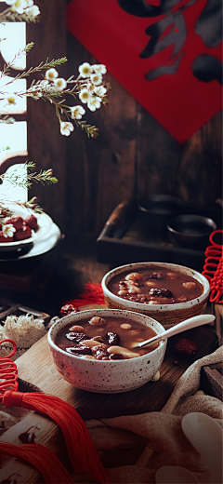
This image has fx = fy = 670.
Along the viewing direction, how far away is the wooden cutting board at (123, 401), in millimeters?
Along the camera's viewing axis, the wooden cutting board at (123, 401) is 706 mm out.

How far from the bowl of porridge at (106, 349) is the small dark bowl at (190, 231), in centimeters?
The small dark bowl at (190, 231) and the bowl of porridge at (106, 349) sit about 45.4 cm from each other.

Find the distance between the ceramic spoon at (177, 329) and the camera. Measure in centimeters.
The depth of the ceramic spoon at (177, 329) is 71.2 cm.

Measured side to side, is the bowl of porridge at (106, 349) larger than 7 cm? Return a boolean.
True

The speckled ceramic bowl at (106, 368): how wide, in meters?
The speckled ceramic bowl at (106, 368) is approximately 0.113 m in width.

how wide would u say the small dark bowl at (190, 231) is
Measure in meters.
A grasp on the small dark bowl at (190, 231) requires a jaw opening of about 0.077 m.

